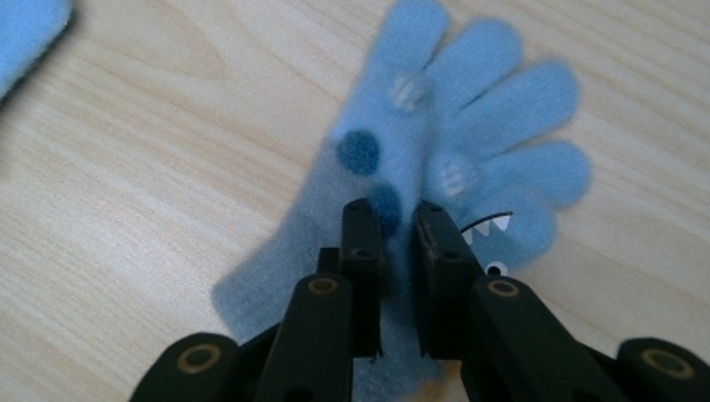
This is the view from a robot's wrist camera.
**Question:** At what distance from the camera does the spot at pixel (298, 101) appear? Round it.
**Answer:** 12 cm

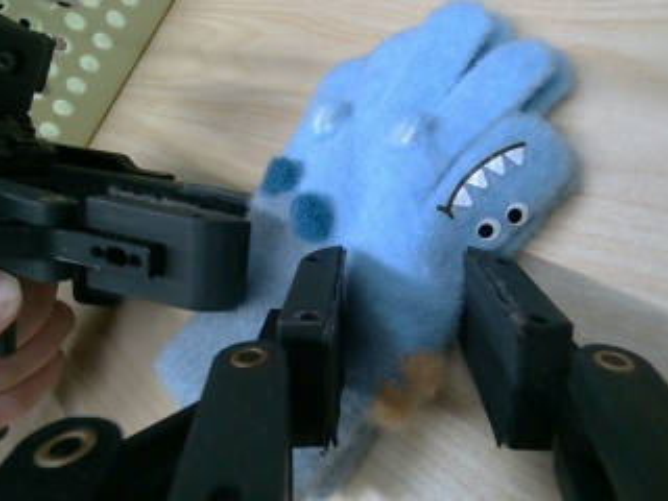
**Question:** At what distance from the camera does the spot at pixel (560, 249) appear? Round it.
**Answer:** 10 cm

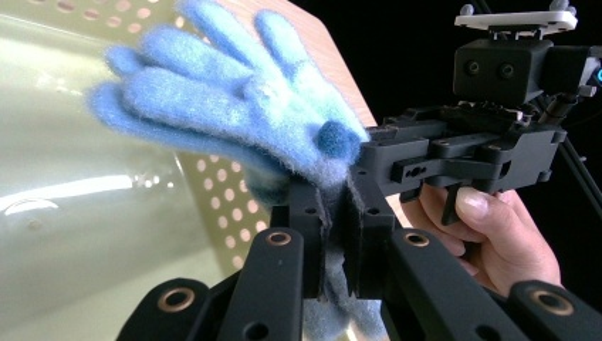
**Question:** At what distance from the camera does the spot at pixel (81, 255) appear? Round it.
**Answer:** 17 cm

